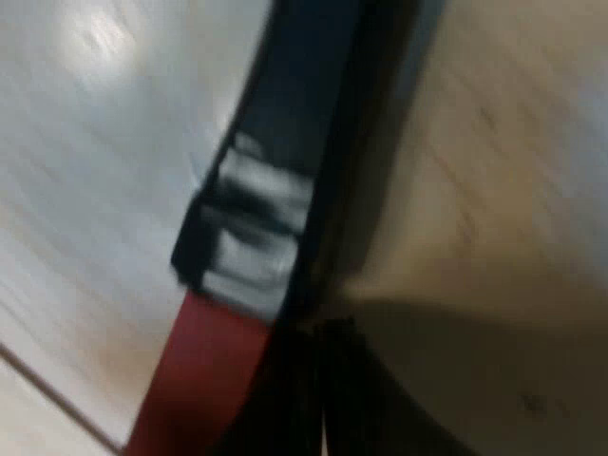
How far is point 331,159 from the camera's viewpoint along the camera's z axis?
0.333 ft

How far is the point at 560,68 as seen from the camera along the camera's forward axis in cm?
11.0

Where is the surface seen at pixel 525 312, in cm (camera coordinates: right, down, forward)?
(4.4, 1.5, 12.1)

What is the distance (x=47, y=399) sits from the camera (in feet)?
0.513

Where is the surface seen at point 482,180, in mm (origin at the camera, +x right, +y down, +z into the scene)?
(34, -12, 118)

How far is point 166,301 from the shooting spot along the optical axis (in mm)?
141

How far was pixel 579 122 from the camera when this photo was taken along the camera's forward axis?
11.1 cm

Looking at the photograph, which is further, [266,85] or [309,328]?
[309,328]

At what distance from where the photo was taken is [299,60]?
99 millimetres

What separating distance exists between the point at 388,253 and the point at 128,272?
0.063 meters

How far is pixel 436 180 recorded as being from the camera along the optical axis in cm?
12.0

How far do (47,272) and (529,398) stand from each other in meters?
0.118

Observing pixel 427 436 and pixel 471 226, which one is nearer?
pixel 427 436

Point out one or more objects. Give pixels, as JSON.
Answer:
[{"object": "metal ring", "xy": [252, 237]}]

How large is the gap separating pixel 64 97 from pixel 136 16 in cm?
2.6

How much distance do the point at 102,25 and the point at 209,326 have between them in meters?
0.071

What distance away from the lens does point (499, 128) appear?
115 millimetres

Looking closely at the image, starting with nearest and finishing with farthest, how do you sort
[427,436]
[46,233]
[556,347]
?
1. [427,436]
2. [556,347]
3. [46,233]
